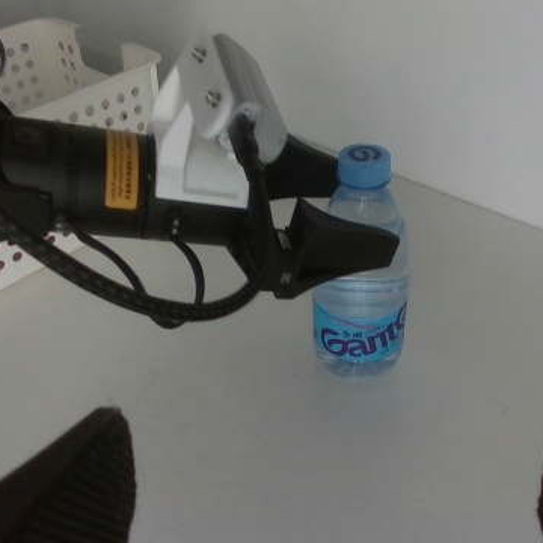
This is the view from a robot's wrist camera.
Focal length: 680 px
the blue cap depth along approach from fingertips:
0.304 m
remaining stroke from the jaw tips to the bottle:
0.312 m
the blue cap sideways correction:
0.028 m to the right
the bottle horizontal side vs hand:
Right
